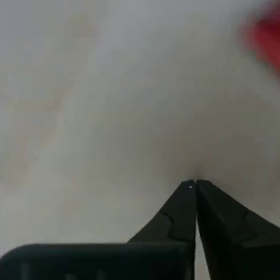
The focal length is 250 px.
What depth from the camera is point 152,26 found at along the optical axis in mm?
87

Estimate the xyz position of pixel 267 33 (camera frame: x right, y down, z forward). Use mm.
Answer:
(42, -35, 79)

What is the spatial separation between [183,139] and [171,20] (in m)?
0.042

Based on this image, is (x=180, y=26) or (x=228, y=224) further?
(x=180, y=26)

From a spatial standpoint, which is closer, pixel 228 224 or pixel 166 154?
pixel 228 224

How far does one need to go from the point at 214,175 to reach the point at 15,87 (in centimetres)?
8.6

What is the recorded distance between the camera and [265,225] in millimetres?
61

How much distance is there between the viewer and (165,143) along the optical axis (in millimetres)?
98

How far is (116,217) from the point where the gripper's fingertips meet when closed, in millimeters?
36

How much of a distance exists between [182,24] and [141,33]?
0.014 metres

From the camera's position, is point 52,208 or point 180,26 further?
point 52,208

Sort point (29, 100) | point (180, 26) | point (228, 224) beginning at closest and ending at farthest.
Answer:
1. point (228, 224)
2. point (180, 26)
3. point (29, 100)

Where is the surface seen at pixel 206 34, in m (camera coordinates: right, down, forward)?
(0.023, -0.036, 0.084)

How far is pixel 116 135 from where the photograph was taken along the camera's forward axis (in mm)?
101

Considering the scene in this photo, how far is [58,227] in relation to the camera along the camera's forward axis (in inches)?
4.74

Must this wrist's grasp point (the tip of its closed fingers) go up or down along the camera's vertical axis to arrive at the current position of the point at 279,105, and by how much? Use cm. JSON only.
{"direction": "up", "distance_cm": 3.3}

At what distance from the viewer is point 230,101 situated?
0.088 metres

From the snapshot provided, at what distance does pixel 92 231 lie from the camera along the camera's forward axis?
0.384ft

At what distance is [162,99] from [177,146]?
0.76 inches

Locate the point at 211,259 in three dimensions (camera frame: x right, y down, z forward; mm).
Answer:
(23, 39, 78)

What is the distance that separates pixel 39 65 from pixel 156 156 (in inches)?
2.21

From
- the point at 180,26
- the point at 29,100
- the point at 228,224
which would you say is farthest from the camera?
the point at 29,100

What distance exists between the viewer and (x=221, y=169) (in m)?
0.096

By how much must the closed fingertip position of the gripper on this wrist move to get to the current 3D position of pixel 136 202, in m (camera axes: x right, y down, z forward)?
(-0.025, 0.006, 0.001)

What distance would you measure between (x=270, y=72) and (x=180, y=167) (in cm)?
4.8

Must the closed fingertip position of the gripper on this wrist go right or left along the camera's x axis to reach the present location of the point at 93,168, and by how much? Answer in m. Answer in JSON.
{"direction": "left", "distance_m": 0.042}

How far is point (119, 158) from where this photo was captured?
104 millimetres
